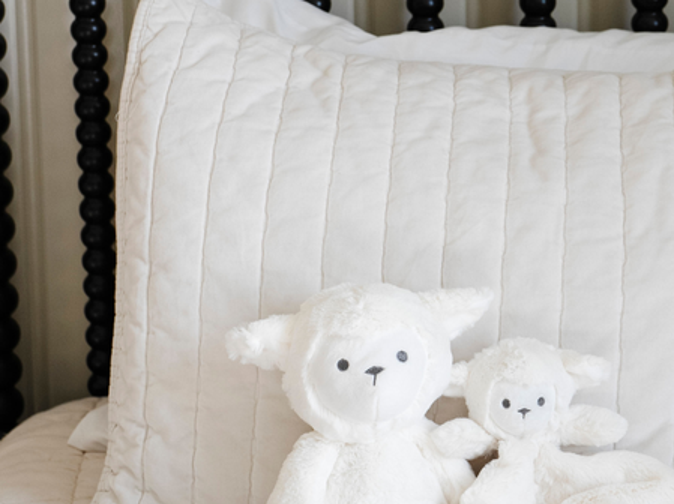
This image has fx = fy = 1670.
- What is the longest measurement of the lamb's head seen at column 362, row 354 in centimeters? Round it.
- ~22 centimeters
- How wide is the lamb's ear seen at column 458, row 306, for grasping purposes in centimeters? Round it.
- ~4 centimeters
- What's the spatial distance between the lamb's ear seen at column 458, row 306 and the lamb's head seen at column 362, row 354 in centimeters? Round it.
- ~12 centimeters
